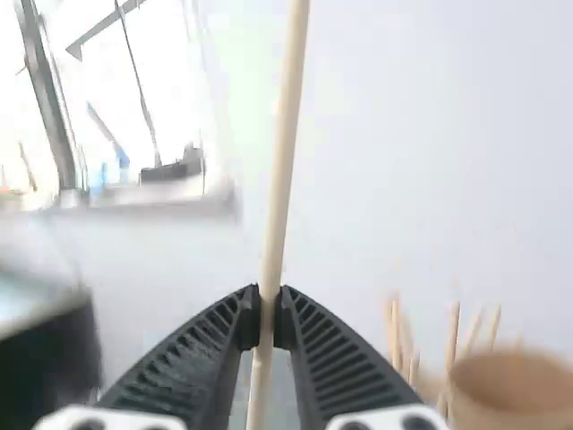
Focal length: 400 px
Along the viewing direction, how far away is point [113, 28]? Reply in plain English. About 81.9 cm from the camera.
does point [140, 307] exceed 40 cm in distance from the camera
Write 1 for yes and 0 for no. 1
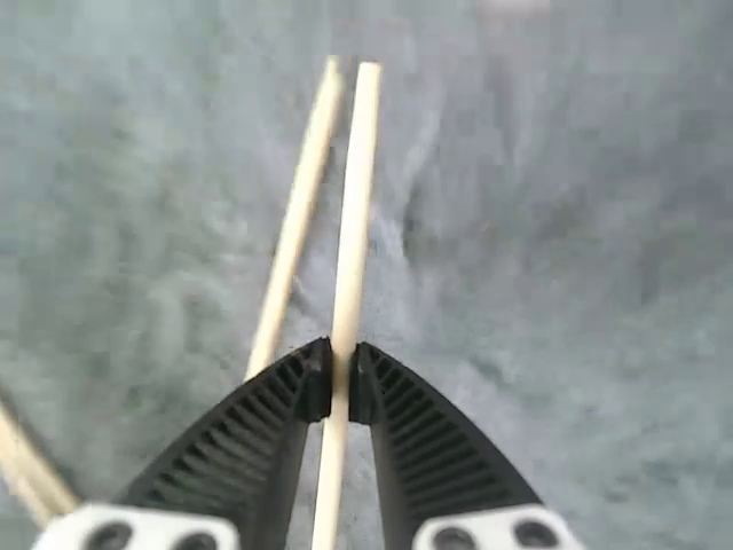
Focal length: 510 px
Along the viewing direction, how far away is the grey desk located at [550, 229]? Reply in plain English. About 17.1 cm from the camera.
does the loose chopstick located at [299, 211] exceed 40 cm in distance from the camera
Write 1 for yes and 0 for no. 0
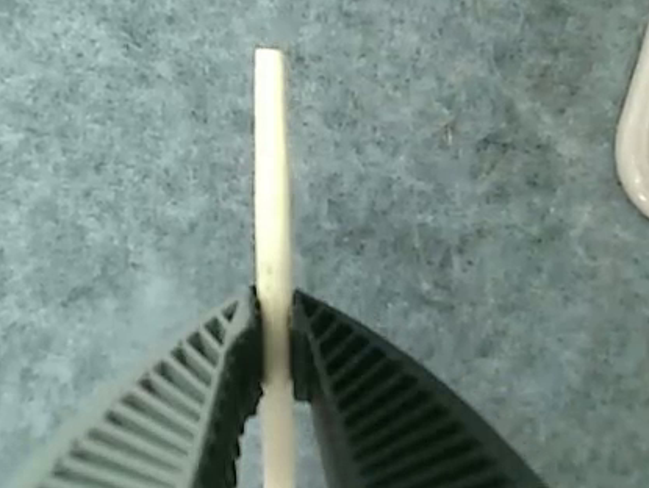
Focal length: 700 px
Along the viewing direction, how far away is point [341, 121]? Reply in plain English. About 15.5 cm from the camera.
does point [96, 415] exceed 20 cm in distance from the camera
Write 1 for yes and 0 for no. 0
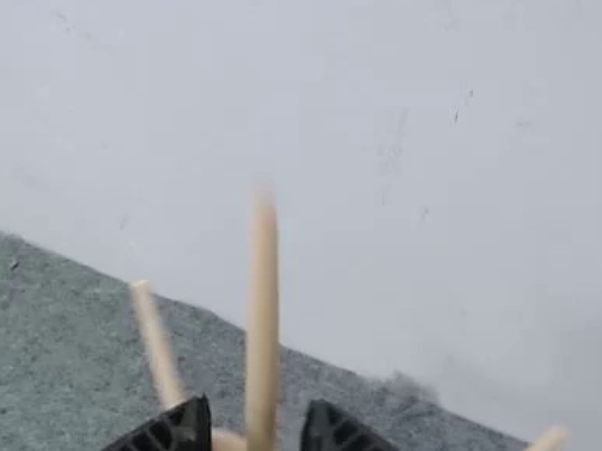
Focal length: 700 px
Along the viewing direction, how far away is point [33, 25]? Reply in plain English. About 39.8 cm from the camera.
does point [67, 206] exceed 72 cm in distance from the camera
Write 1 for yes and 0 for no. 0
